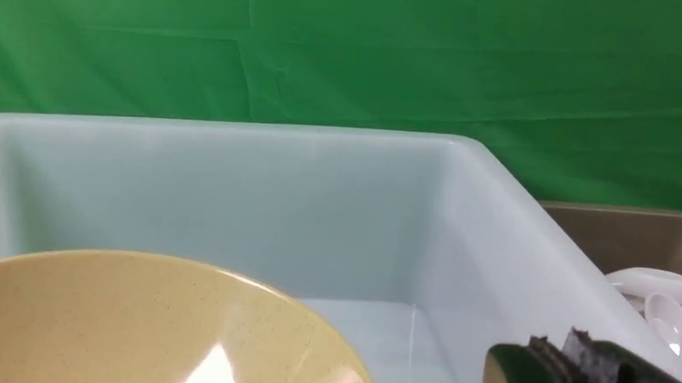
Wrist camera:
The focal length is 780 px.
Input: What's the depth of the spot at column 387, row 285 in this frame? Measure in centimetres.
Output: 68.3 centimetres.
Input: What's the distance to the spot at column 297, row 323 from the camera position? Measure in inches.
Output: 14.6 inches.
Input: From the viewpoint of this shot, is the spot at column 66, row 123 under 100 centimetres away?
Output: Yes.
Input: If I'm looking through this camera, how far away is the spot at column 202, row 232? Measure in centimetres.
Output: 65.3 centimetres.
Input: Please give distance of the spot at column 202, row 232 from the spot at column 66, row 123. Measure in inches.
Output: 5.7 inches.
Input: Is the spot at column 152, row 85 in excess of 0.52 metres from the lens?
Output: Yes.
